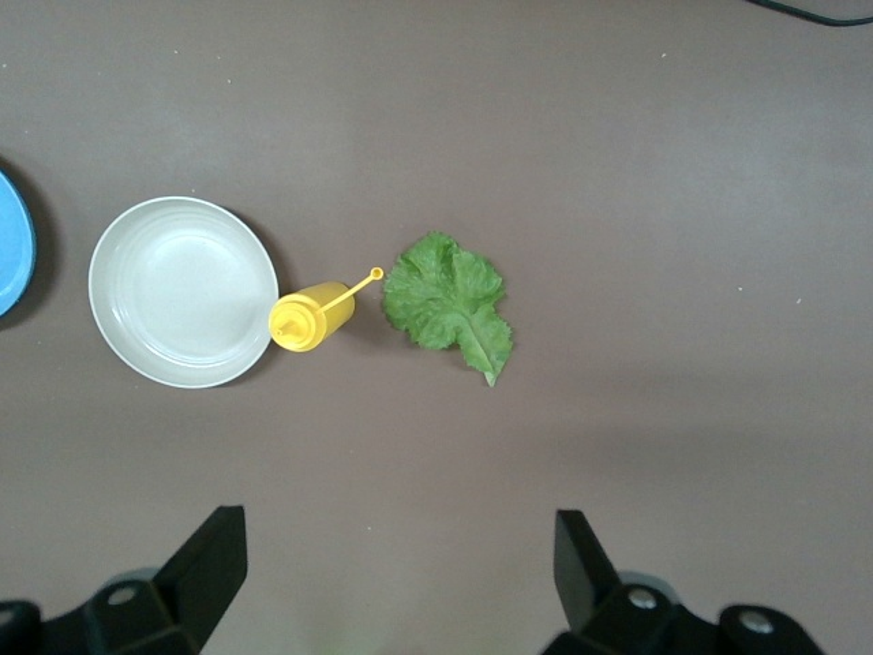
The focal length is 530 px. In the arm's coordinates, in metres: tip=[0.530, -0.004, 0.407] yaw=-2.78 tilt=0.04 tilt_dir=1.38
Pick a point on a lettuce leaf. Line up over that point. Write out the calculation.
Lettuce leaf: pixel (448, 304)
Going straight down, the gripper lands at: (434, 331)
Offset right in the picture ≈ 0.014 m
Offset up in the picture ≈ 0.026 m
Picture right, in the arm's axes = (cos(yaw), sin(yaw)) = (cos(-2.78), sin(-2.78)) = (-0.935, -0.354)
Picture up, in the arm's axes = (-sin(yaw), cos(yaw)) = (0.354, -0.935)
Move = offset right × picture right + offset up × picture up = 0.014 × (-0.935, -0.354) + 0.026 × (0.354, -0.935) = (-0.004, -0.029) m
Goal = tip + move = (0.530, -0.004) + (-0.004, -0.029) = (0.526, -0.033) m
Distance to move = √((-0.004)² + (-0.029)²) = 0.029 m
Lined up to begin with (within 0.02 m)? 0.029 ≥ 0.02, so no
